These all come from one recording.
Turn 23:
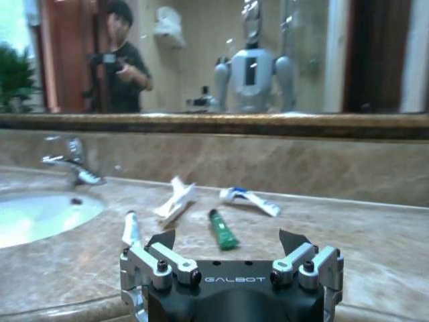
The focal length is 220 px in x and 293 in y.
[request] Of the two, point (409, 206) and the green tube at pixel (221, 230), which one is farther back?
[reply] Point (409, 206).
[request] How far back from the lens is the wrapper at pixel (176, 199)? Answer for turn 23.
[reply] 0.492 m.
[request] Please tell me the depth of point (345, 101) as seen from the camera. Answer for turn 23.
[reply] 1.540 m.
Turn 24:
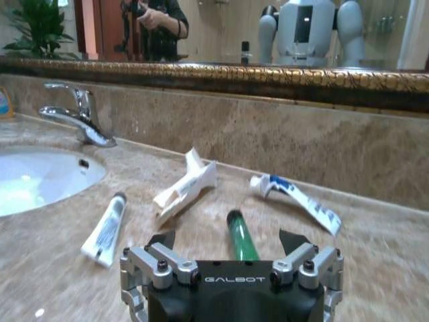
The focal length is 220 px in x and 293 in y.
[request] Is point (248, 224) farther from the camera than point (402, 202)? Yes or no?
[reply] No.
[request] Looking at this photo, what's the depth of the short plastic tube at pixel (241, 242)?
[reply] 0.254 m.
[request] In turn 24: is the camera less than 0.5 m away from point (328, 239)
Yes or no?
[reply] Yes.
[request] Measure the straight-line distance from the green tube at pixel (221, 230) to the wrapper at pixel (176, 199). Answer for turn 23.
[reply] 0.131 m.
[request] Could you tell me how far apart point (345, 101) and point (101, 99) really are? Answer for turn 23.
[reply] 1.799 m.
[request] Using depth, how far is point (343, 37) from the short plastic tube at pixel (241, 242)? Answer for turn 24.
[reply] 1.206 m.
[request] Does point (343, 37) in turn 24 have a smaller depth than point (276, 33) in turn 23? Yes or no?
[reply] Yes.
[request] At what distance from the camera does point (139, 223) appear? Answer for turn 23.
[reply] 0.477 m.
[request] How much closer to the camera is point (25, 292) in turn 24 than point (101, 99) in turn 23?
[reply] 1.469 m.
